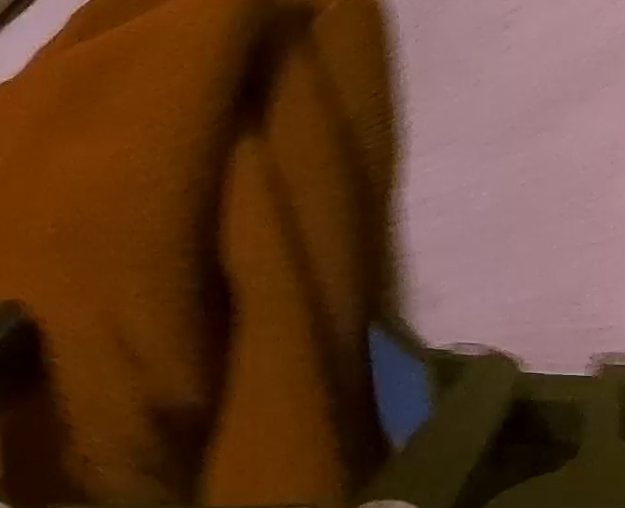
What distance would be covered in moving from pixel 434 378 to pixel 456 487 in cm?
2.9

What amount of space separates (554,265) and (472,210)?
0.080 feet

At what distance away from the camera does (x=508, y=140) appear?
15.0cm

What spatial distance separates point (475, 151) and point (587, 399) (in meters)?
0.081

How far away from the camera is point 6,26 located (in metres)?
0.386

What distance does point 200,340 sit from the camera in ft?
0.404

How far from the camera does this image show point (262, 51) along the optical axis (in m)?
0.149

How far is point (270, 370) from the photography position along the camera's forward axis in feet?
0.386

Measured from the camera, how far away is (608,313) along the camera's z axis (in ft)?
0.402

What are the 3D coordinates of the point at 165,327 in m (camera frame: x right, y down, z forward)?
(-0.026, 0.013, 0.122)

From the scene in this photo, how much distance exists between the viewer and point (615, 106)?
13.5 cm

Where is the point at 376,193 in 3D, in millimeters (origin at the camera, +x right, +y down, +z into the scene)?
(14, -13, 153)

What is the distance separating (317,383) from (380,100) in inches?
2.86

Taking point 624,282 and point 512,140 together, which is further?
point 512,140

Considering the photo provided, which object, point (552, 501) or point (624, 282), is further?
point (624, 282)

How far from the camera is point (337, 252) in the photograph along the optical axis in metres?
0.129

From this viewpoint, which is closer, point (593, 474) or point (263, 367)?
point (593, 474)

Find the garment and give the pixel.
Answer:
[139,175]
